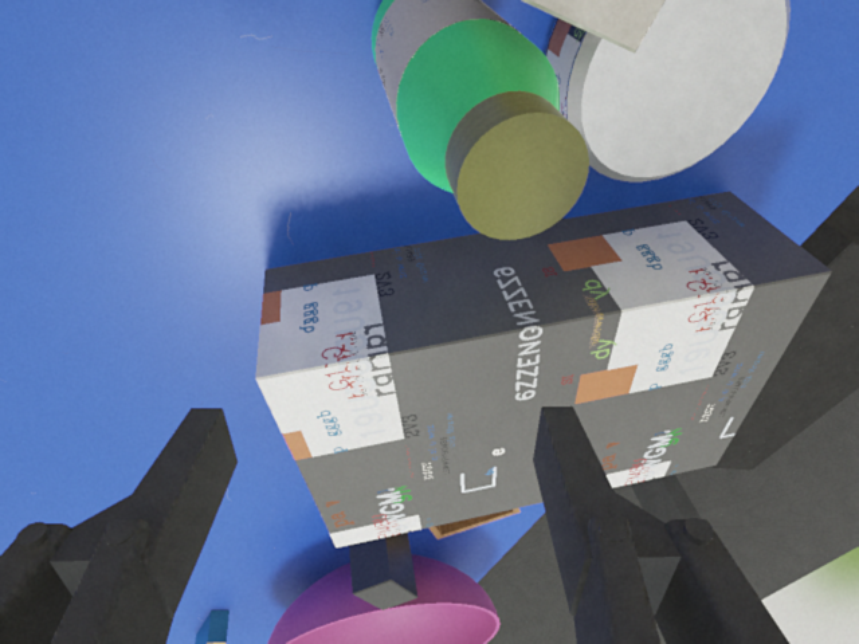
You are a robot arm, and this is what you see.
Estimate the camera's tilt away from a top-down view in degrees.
44
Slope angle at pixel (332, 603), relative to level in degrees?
73
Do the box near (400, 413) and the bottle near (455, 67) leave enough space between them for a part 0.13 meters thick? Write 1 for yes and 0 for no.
0
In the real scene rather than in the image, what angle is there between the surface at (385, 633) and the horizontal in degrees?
46
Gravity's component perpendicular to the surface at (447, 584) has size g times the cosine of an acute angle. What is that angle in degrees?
71
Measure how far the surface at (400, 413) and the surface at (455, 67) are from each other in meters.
0.15
